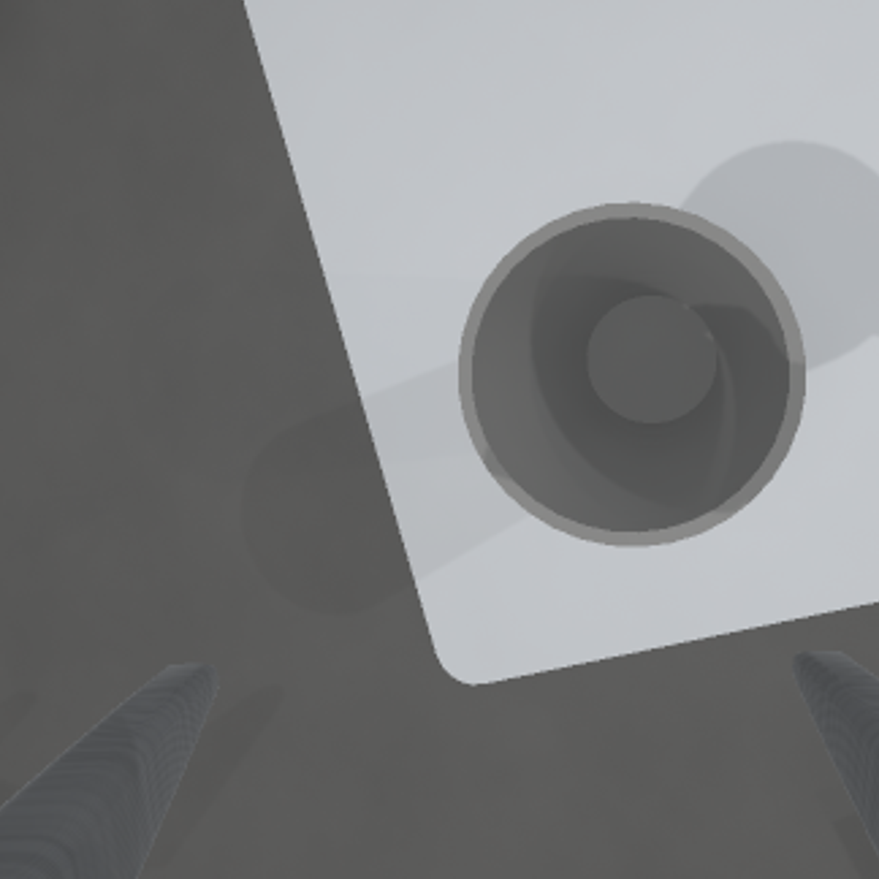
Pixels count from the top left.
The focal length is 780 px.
Input: Under 300 millimetres from my fingertips to the cup?
Output: Yep.
Input: To get my fingers lined up with point (769, 571), which way and how far do I move sideways (mm)?
Output: 89 right
Input: How big is the gap between the gripper tips and point (207, 565) (mm)? Digits only.
Output: 236
Input: Going 200 millimetres along the direction the fingers point: short of point (769, 571) still?
Output: Nope.
